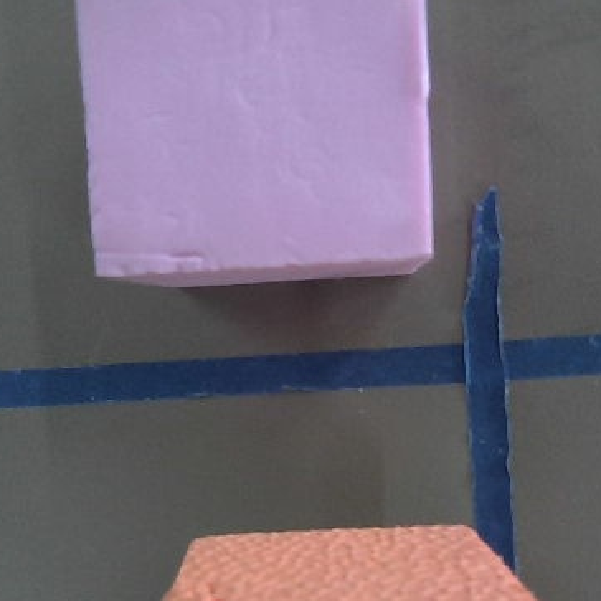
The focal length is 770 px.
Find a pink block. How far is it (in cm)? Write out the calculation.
Pixel: (256, 101)
Endpoints: (86, 129), (426, 120)
Size in pixels = √((426 − 86)² + (129 − 120)²) = 340 px
Real size ≈ 5.9 cm
Depth = focal length × real size / size in pixels = 770 × 5.9 / 340 = 13.4 cm
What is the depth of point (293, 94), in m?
0.131
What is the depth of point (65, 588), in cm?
20.2
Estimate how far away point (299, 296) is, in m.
0.191
